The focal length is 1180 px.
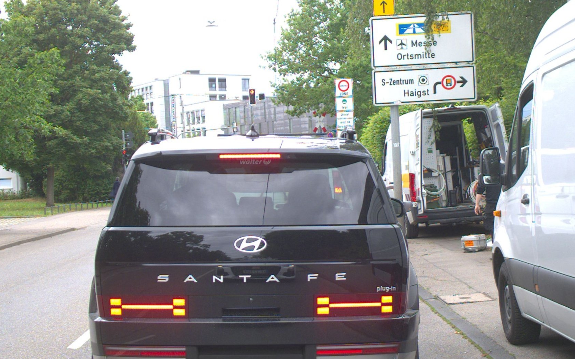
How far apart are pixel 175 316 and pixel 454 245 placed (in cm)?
1582

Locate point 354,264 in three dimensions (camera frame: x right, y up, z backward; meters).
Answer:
(0.34, -0.43, -5.98)

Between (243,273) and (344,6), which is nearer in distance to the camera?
(243,273)

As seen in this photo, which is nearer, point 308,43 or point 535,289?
point 535,289

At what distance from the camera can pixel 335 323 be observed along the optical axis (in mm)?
6061

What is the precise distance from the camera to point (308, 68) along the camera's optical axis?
62060 millimetres

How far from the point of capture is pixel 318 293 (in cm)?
602

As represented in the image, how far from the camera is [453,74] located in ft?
74.7

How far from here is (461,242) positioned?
22.2m

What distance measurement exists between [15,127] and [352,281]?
3099cm

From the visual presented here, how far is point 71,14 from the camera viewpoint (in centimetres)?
5860

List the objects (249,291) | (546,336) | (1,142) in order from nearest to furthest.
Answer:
(249,291) < (546,336) < (1,142)

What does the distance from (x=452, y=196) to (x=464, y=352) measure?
13.7m

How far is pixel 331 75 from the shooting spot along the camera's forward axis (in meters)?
63.4

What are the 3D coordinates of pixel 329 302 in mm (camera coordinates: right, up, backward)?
(212, -622, -5971)

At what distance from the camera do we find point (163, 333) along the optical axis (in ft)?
19.6

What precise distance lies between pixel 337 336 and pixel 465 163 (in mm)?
20710

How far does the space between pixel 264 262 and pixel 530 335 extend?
160 inches

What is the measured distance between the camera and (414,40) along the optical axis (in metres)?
22.9

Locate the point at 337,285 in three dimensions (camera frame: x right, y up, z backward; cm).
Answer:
(26, -54, -600)

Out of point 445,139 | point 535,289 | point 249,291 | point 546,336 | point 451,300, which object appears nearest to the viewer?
point 249,291

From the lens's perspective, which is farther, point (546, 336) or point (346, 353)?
point (546, 336)

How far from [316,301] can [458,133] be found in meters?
20.2
